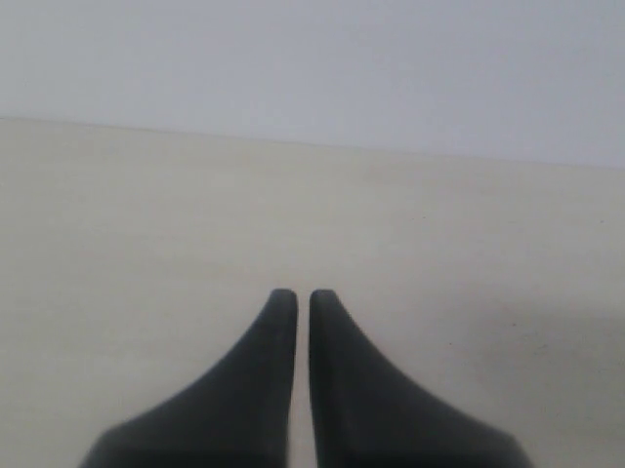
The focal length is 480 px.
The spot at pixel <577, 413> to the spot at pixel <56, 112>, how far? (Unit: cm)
The distance is about 68.1 centimeters.

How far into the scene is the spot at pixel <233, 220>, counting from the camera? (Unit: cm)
The depth is 50.3 centimeters.

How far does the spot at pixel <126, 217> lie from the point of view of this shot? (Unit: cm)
Approximately 49.4 centimeters.

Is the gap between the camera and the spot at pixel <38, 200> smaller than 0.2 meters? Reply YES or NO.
NO.

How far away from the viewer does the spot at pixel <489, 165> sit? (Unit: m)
0.669 meters, roughly.

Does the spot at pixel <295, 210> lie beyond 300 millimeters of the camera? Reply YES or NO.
YES.

